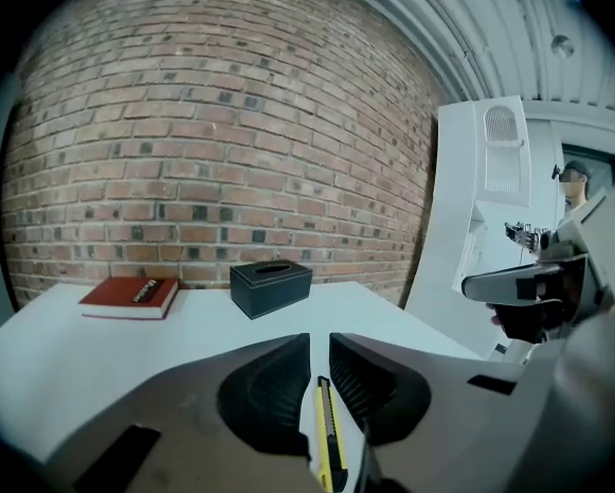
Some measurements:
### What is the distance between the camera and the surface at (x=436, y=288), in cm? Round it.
about 73 cm

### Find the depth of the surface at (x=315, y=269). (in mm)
about 611 mm

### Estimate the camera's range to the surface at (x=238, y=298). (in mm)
about 373 mm

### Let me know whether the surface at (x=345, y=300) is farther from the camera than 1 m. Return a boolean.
false

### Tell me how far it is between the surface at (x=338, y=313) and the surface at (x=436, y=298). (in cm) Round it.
about 72 cm

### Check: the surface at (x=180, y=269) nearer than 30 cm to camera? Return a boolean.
false

